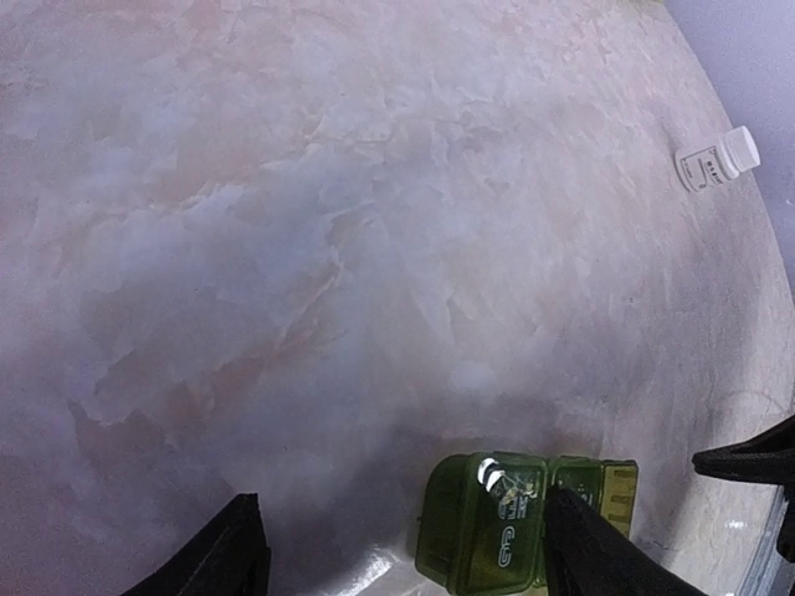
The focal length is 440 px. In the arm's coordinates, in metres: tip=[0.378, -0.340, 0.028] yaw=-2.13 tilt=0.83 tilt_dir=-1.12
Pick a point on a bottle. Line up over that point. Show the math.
Bottle: at (718, 159)
Going straight down, the gripper lands at: (366, 498)
Gap right in the image ≈ 0.237 m
Gap up in the image ≈ 0.165 m
Image right, in the arm's axes = (cos(yaw), sin(yaw)) = (cos(-2.13), sin(-2.13)) = (-0.531, -0.848)
Image up, in the arm's axes = (-sin(yaw), cos(yaw)) = (0.848, -0.531)
Move = gap right × image right + gap up × image up = 0.237 × (-0.531, -0.848) + 0.165 × (0.848, -0.531) = (0.014, -0.289) m
Goal = tip + move = (0.378, -0.340) + (0.014, -0.289) = (0.392, -0.629) m
Length of the move = √(0.014² + (-0.289)²) = 0.289 m
Lined up to begin with (within 0.02 m)? 0.289 ≥ 0.02, so no
